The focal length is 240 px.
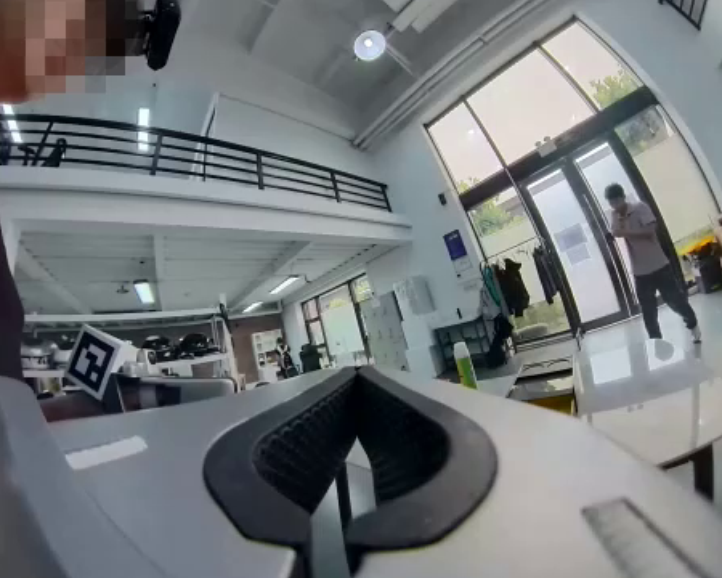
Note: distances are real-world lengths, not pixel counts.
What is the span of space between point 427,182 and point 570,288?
2.92m

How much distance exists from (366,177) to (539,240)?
10.893 feet

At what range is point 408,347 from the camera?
4.12 metres

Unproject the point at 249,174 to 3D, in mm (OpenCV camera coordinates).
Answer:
(-1512, -1504, 2831)

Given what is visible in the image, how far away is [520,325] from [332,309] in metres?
4.38

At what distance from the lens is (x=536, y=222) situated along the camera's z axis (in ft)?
10.09

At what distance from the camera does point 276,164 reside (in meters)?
3.22

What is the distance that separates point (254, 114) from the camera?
3.20m

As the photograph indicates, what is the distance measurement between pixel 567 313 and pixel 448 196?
2.62 m

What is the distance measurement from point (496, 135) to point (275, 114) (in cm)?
394.6

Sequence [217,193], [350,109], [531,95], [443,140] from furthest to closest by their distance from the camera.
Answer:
1. [350,109]
2. [443,140]
3. [531,95]
4. [217,193]

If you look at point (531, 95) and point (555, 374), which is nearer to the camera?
point (555, 374)

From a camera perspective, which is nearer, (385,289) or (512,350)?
(512,350)

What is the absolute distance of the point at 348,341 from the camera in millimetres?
6090

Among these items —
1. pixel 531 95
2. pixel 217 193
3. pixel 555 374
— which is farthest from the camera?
pixel 531 95

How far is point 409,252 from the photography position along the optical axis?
446.0cm

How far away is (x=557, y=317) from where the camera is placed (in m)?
3.11

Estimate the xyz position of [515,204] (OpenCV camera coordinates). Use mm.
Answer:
(2474, -1263, 3302)

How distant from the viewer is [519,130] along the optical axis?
300.7 cm

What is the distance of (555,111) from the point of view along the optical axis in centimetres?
251.0

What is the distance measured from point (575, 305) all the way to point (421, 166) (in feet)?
11.37

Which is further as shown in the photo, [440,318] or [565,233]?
[440,318]

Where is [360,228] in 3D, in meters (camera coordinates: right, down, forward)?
(-0.011, -0.905, 3.562)
